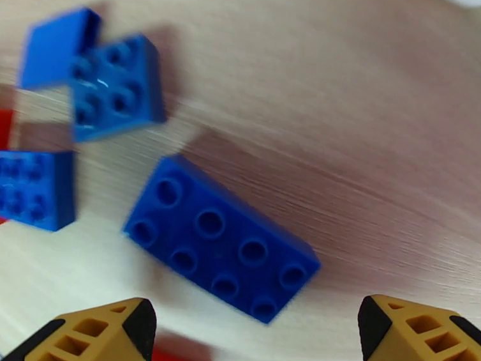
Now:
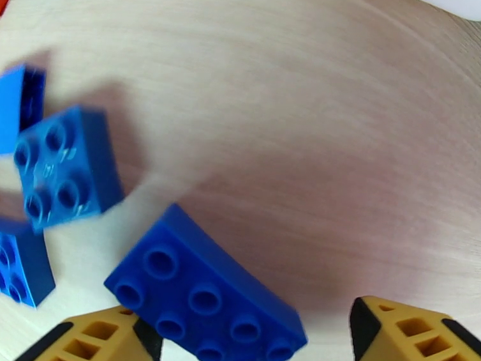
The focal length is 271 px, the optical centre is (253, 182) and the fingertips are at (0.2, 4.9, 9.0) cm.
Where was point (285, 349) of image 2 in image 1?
[298, 270]
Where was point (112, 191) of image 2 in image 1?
[158, 111]
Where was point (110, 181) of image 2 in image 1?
[156, 100]
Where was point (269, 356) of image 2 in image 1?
[282, 279]
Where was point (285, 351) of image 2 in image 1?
[299, 273]
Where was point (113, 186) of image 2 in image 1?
[158, 108]
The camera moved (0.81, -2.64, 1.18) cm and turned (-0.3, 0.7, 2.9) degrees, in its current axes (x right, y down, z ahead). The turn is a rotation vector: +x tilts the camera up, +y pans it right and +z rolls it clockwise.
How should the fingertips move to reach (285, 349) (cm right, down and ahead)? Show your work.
In image 1: (298, 270)
Lens distortion: too large to triangulate
Depth by eye ~ 7.5 cm
Right of the camera ~ 1.1 cm
Down from the camera ~ 5.5 cm
Offset = (right, down, depth) - fingertips = (1.1, 5.5, 7.5) - (0.2, 4.9, 9.0) = (0.9, 0.6, -1.5) cm
Is that point where the fingertips would close? yes
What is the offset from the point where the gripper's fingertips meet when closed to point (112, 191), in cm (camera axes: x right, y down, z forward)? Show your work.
In image 1: (158, 111)
Lens distortion: too large to triangulate
Depth by eye ~ 7.5 cm
Right of the camera ~ -4.4 cm
Down from the camera ~ 0.3 cm
Offset = (right, down, depth) - fingertips = (-4.4, 0.3, 7.5) - (0.2, 4.9, 9.0) = (-4.6, -4.6, -1.5) cm
Is that point where the fingertips would close? no
